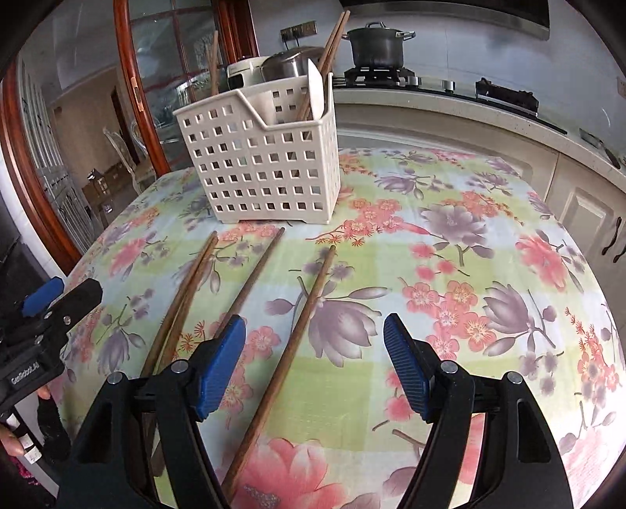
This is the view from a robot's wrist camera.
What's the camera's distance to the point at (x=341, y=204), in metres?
About 0.275 metres from the camera.
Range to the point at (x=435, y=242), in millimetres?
I'd estimate 210 millimetres.
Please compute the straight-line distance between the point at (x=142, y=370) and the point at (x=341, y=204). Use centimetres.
I'd say 26.6 centimetres.
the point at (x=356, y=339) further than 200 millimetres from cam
nope
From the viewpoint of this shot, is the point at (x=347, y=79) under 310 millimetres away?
nope
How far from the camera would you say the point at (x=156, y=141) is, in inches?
About 39.7 inches from the camera.
